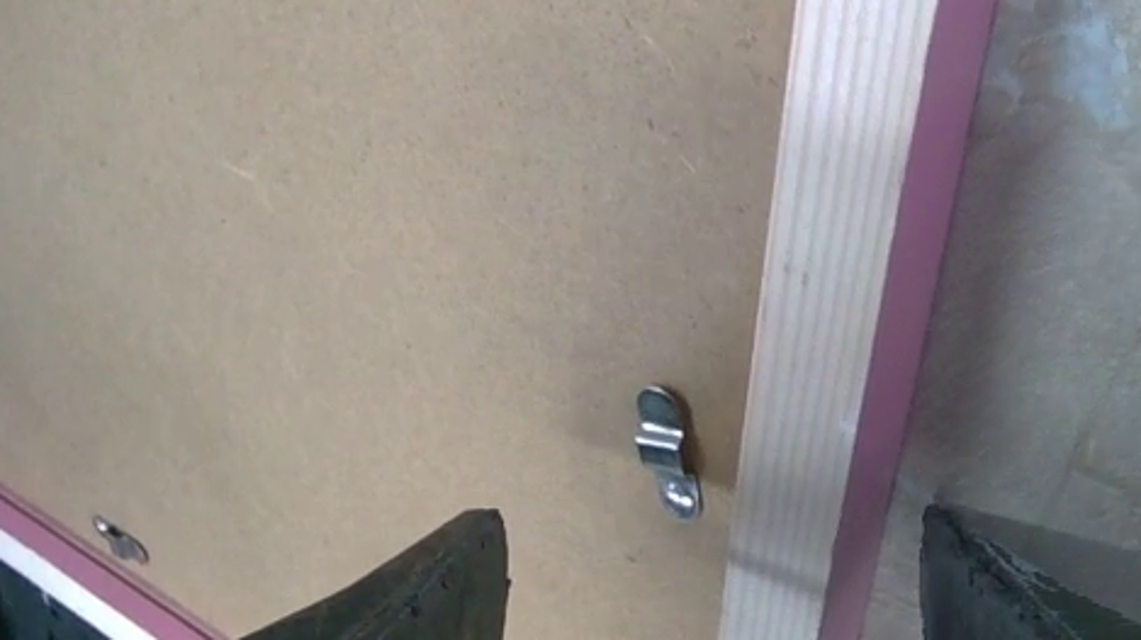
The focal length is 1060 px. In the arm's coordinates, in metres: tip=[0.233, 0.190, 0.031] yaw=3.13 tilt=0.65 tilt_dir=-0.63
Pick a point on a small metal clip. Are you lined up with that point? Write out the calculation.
Small metal clip: at (662, 414)
Going straight down, the gripper lands at: (729, 518)
Offset right in the picture: about -0.016 m
Offset up in the picture: about 0.009 m
Picture right, in the arm's axes = (cos(yaw), sin(yaw)) = (cos(3.13), sin(3.13)) = (-1.000, 0.012)
Picture up, in the arm's axes = (-sin(yaw), cos(yaw)) = (-0.012, -1.000)
Move = offset right * picture right + offset up * picture up = -0.016 * (-1.000, 0.012) + 0.009 * (-0.012, -1.000) = (0.016, -0.009) m
New position = tip + move = (0.233, 0.190) + (0.016, -0.009) = (0.249, 0.181) m
Length of the move = sqrt(0.016^2 + (-0.009)^2) = 0.018 m
Lined up (within 0.02 m)? 0.018 < 0.02, so yes
